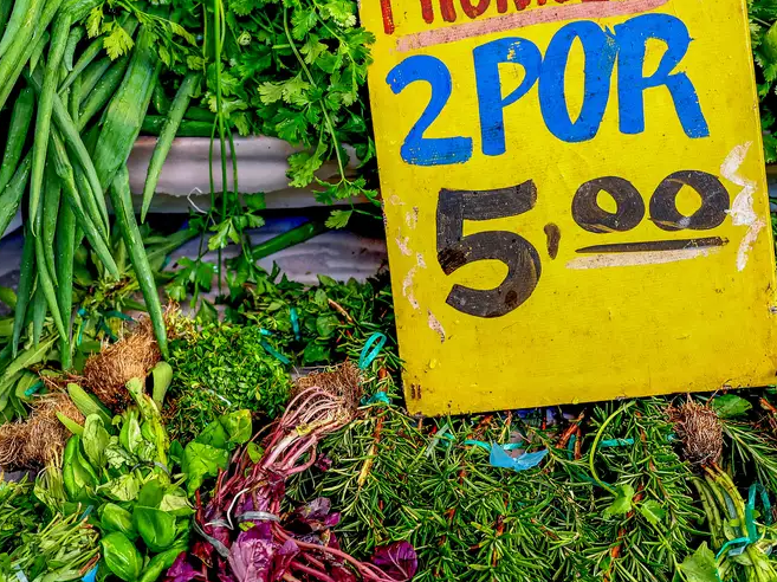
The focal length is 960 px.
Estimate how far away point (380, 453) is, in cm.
63.4
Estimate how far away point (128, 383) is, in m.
0.660
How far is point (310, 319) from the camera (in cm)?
73.4
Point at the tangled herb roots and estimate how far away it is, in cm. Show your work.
Position in the image: (123, 362)
Endpoints: (90, 393), (177, 314)
Apparent size = sqrt((177 - 90)**2 + (393 - 314)**2) = 118 px
Physical size ~ 8.5 cm
Depth = focal length * physical size / apparent size = 960 * 8.5 / 118 = 69.2 cm
